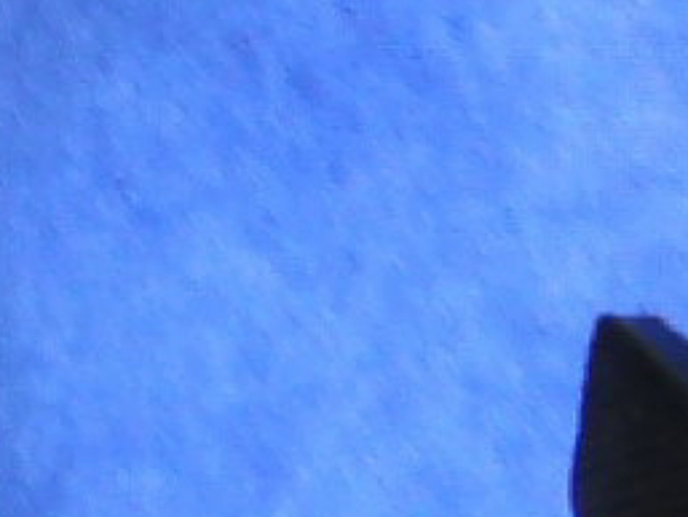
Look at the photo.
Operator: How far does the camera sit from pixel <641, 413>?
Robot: 4.4 inches
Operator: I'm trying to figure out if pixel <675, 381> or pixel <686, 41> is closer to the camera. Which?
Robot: Pixel <675, 381>
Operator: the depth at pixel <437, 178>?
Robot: 8.6 inches
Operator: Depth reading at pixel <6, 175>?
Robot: 7.6 inches
